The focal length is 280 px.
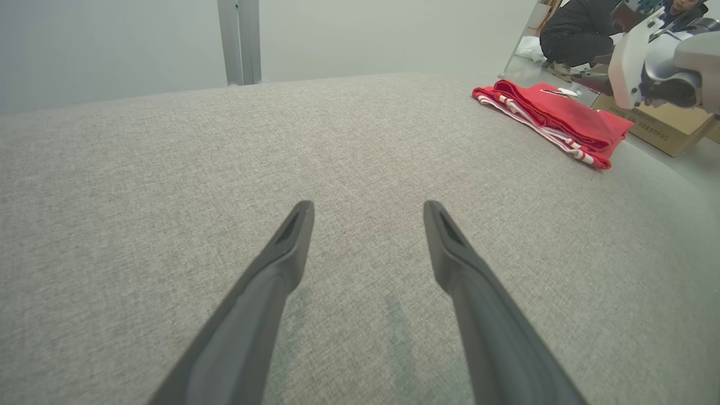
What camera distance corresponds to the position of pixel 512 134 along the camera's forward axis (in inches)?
12.63

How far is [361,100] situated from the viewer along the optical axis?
1.032 feet

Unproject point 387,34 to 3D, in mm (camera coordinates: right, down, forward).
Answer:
(74, -426, 728)

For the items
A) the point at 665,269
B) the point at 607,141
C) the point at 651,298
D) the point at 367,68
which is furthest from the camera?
the point at 367,68

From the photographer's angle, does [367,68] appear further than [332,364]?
Yes

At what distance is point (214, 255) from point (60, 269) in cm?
6.5

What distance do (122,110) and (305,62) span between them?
494 millimetres

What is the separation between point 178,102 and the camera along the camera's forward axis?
250mm

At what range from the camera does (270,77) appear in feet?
2.054

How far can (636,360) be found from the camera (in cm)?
15.0

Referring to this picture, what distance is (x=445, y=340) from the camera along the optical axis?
13.1cm

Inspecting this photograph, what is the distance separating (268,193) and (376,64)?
0.707 m

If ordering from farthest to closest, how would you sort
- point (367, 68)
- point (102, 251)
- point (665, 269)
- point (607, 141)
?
point (367, 68) > point (607, 141) > point (665, 269) > point (102, 251)

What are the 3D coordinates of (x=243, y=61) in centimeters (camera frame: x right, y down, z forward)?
(-24.2, -27.6, 56.7)

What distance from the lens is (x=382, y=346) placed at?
0.123m

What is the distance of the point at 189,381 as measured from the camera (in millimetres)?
49

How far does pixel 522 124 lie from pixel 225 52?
0.544m

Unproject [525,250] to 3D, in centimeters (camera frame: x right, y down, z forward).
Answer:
(11.4, 3.9, 18.6)

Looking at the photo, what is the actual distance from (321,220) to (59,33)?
0.531 metres

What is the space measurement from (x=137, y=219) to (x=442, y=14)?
0.914 meters

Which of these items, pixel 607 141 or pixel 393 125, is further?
pixel 607 141

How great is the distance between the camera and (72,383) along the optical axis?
0.090 m

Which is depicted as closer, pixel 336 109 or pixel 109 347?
pixel 109 347
